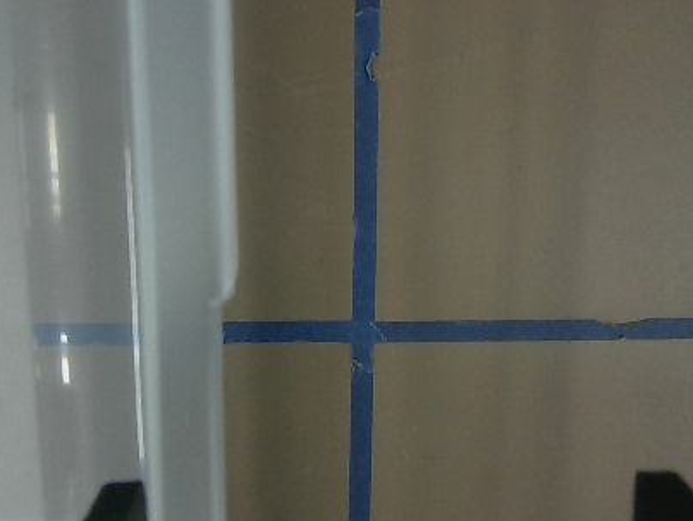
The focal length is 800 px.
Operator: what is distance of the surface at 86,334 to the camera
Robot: 0.343m
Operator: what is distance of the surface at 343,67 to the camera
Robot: 0.321m
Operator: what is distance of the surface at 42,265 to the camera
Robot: 0.333m
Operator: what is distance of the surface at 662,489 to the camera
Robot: 0.140m
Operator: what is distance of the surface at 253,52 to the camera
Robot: 0.316m
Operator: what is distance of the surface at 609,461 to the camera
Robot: 0.379m
